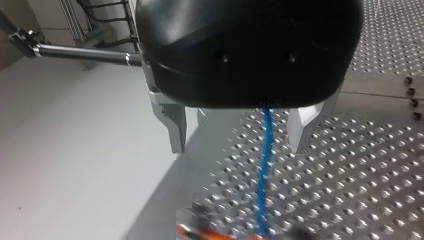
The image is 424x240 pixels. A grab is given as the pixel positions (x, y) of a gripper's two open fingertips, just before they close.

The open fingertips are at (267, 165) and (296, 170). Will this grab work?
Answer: No

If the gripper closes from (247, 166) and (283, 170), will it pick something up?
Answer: Yes

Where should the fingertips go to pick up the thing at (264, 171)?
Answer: [[253, 157], [280, 160]]

